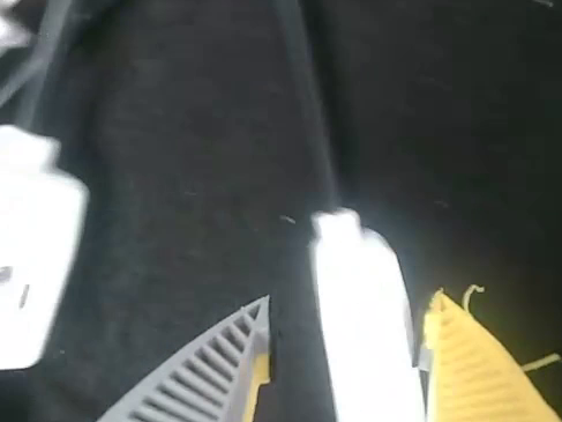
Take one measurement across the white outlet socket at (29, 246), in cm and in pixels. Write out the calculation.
Physical size: about 5.8 cm
Edges: (29, 133), (29, 367)
Size in pixels = 367 - 133 = 234 px
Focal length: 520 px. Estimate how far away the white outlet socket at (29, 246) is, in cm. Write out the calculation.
Depth = focal length * physical size / size in pixels = 520 * 5.8 / 234 = 12.9 cm
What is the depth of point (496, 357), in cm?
10.4
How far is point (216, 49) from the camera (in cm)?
13.3
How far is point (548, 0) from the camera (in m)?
0.133
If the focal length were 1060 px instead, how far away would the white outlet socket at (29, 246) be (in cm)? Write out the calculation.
Depth = focal length * physical size / size in pixels = 1060 * 5.8 / 234 = 26.3 cm
